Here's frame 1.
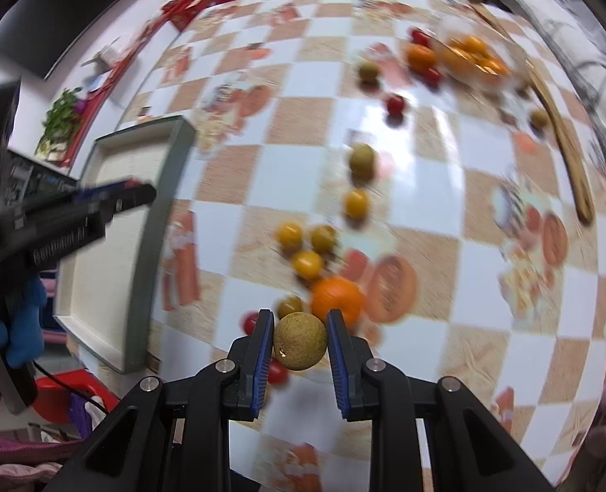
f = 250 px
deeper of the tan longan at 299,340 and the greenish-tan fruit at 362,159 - the greenish-tan fruit
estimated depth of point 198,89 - 29.6 cm
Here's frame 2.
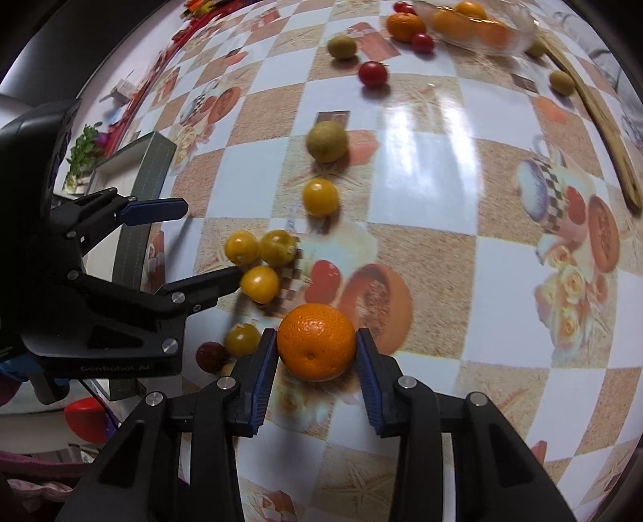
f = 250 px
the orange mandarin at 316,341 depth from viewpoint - 10.3 cm
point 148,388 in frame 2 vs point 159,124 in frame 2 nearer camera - point 148,388 in frame 2
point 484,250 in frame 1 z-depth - 17.0 cm
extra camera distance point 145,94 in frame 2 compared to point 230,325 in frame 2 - 15.9 cm
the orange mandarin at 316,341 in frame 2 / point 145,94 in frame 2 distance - 58.4 cm
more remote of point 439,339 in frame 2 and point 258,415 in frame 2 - point 439,339 in frame 2
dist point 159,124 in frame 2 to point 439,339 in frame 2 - 41.1 cm
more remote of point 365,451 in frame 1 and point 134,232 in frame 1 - point 134,232 in frame 1
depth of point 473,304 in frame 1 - 16.4 cm
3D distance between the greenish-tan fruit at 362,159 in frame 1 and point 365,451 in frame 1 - 24.3 cm
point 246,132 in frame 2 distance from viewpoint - 18.1 cm
